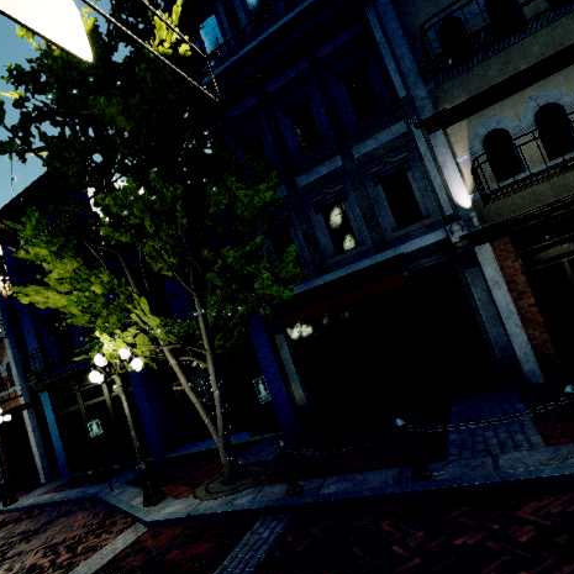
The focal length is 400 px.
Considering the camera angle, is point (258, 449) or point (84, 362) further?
point (84, 362)

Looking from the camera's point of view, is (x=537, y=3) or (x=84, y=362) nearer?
(x=537, y=3)

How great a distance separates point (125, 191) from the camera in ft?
23.5

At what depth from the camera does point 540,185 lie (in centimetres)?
918

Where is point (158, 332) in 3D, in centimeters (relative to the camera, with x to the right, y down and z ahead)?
(-244, 87, 716)

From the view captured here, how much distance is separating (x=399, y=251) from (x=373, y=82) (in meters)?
4.46

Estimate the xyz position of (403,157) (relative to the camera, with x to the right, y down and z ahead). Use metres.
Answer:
(2.69, -3.05, 10.05)

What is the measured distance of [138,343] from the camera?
8193mm

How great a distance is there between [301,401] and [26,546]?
743 centimetres

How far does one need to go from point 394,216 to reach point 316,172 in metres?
2.35

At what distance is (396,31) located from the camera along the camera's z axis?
33.2 feet

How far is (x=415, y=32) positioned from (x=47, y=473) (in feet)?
64.9

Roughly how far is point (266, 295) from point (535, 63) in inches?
294

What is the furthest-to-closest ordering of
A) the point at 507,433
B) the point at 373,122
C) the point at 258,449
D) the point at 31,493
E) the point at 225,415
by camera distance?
the point at 31,493
the point at 373,122
the point at 258,449
the point at 225,415
the point at 507,433

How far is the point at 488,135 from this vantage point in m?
9.69

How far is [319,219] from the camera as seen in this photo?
35.7ft

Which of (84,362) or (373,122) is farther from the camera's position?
(84,362)

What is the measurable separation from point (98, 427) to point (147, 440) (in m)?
3.07

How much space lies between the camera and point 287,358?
1112cm

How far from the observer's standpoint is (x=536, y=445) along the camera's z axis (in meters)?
5.70

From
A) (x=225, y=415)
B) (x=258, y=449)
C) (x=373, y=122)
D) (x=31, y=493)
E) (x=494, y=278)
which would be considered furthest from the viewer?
(x=31, y=493)

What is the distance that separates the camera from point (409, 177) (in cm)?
1007

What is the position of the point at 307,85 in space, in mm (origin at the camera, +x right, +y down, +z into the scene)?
(487, -5414, 11248)
